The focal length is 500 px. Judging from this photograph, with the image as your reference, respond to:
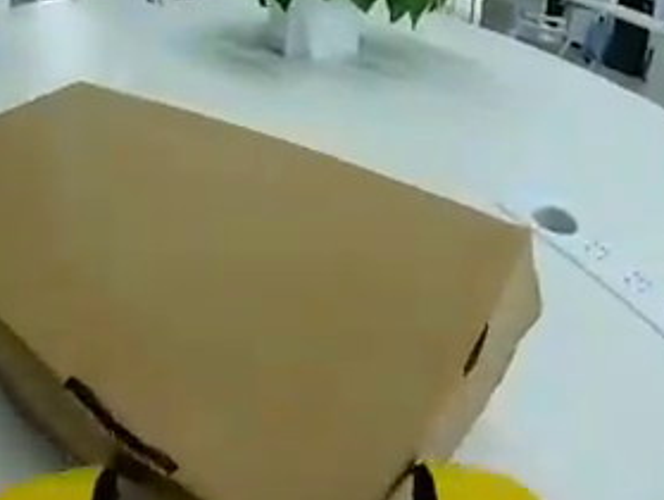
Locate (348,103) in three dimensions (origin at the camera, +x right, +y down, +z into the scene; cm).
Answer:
(2.1, -16.1, 53.9)

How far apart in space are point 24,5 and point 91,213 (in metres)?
1.566

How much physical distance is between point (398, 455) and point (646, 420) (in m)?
0.205

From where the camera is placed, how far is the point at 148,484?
10.6 cm

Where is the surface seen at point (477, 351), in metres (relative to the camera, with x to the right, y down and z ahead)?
(0.041, 0.028, 0.134)

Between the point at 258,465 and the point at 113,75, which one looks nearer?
the point at 258,465

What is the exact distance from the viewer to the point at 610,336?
27.6 cm

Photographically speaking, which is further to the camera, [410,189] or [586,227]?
[586,227]

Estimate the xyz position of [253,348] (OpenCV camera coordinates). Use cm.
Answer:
(-2.0, 2.5, 12.5)

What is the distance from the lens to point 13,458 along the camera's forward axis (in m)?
0.177

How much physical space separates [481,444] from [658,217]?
1.080 feet

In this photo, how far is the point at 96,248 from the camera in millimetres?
153

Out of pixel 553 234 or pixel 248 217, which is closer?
pixel 248 217

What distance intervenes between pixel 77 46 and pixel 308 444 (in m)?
0.875

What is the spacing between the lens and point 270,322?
0.133 meters

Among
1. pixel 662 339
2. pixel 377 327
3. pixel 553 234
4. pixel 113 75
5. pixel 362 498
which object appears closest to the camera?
pixel 362 498

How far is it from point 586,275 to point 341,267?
0.810 feet

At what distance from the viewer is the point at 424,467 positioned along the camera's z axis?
103 mm

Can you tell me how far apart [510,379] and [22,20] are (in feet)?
4.450

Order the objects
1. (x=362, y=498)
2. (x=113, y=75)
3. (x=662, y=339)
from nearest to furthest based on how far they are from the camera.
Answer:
(x=362, y=498) < (x=662, y=339) < (x=113, y=75)

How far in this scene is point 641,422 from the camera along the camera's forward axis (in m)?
0.224

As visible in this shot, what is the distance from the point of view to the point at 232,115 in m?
0.495

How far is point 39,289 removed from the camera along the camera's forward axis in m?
0.136
